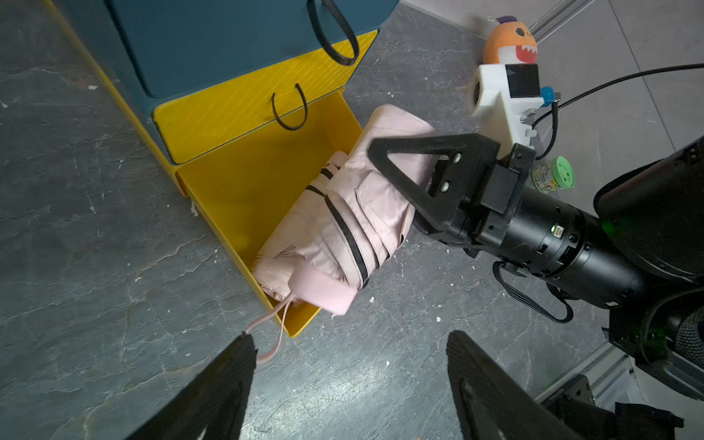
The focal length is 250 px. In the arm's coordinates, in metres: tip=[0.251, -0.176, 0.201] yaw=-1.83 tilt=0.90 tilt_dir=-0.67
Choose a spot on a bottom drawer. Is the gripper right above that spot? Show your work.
Bottom drawer: pixel (244, 190)
Where the gripper would land: (279, 323)
Gap right in the image ~ -0.041 m
Gap up in the image ~ 0.124 m
Image right, in the arm's axes = (cos(yaw), sin(yaw)) = (cos(-1.83), sin(-1.83)) = (-0.256, -0.967)
Image up, in the arm's axes = (-sin(yaw), cos(yaw)) = (0.967, -0.256)
Move = gap right * image right + gap up * image up = -0.041 * (-0.256, -0.967) + 0.124 * (0.967, -0.256) = (0.130, 0.008) m
Target = tip + move = (0.251, -0.176) + (0.130, 0.008) = (0.381, -0.168) m
Distance to move = sqrt(0.130**2 + 0.008**2) = 0.130 m
Lined up (within 0.02 m)? 0.130 >= 0.02, so no
